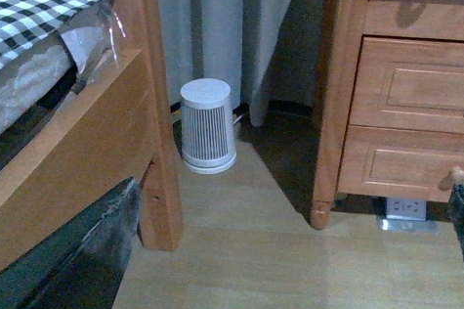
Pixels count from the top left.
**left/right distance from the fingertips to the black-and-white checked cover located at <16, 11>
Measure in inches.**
8.1 inches left to line up with the black-and-white checked cover located at <16, 11>.

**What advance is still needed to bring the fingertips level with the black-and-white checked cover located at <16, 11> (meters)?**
About 0.232 meters along the axis.

